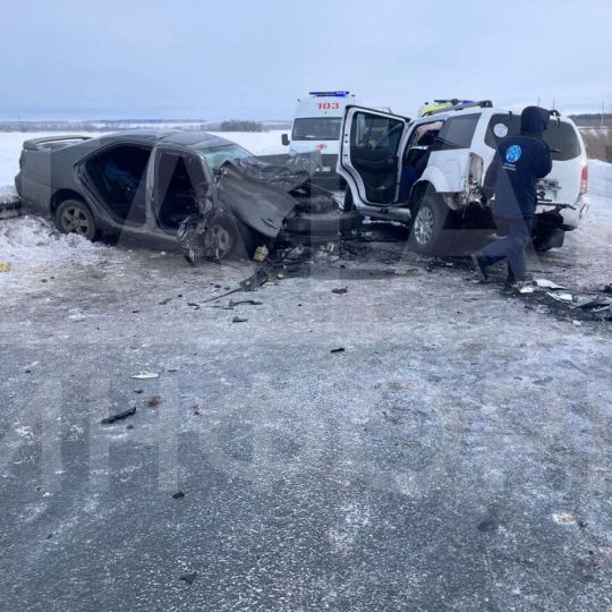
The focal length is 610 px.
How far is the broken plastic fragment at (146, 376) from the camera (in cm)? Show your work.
Edge pixels: (131, 376), (159, 376)
Physical span ≈ 21.2 cm
Span in the image = 159 - 131 = 28 px
Distance from the camera = focal length * physical span / span in the image = 610 * 21.2 / 28 = 461.9 cm
